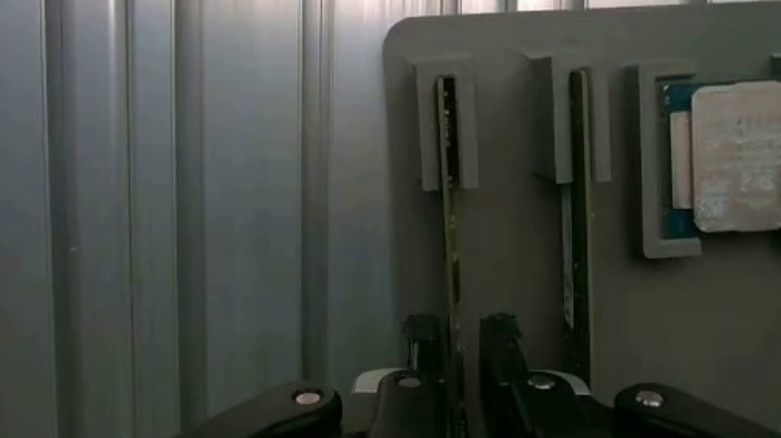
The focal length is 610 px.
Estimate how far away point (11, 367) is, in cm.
19.5
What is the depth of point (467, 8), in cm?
19.1
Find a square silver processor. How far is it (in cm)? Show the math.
Location: (761, 133)
Edges: (762, 82), (762, 229)
Size in the image = 229 - 82 = 147 px
True size ≈ 4.3 cm
Depth = focal length × true size / size in the image = 610 × 4.3 / 147 = 17.8 cm
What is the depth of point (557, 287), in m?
0.189
